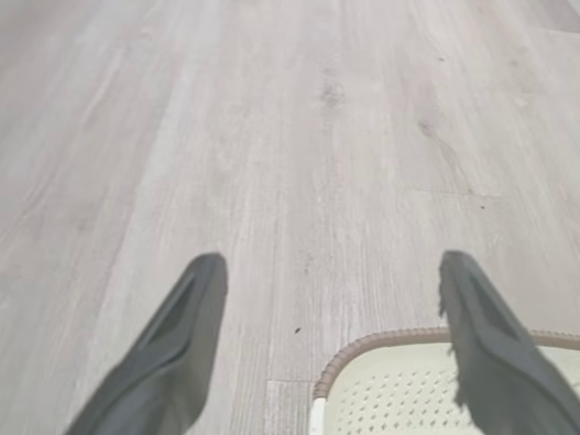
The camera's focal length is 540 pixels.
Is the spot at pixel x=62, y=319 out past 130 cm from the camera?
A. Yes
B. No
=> B.
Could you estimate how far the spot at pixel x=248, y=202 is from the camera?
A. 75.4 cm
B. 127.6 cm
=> A.
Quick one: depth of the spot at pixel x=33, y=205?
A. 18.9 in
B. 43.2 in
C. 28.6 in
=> C.
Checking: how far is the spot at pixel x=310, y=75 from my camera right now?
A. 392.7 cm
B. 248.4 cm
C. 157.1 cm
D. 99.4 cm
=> D.
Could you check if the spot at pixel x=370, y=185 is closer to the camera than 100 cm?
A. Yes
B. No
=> A.
